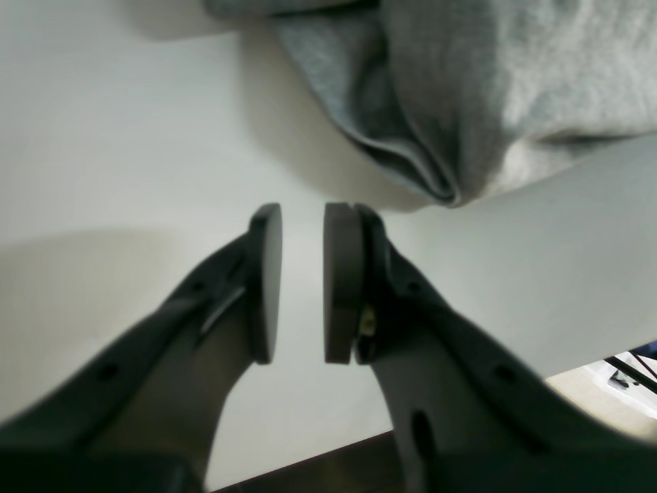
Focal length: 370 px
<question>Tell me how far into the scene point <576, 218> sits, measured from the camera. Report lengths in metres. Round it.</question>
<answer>Depth: 0.19 metres.</answer>
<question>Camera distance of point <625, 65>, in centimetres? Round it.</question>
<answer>Looks like 16 centimetres.</answer>
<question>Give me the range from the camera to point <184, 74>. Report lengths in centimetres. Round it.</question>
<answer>About 13 centimetres from the camera.</answer>
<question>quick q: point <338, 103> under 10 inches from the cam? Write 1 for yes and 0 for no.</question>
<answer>1</answer>
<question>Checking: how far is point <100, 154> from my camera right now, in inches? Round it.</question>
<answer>The depth is 5 inches.</answer>
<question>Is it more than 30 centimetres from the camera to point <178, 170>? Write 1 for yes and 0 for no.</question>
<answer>0</answer>
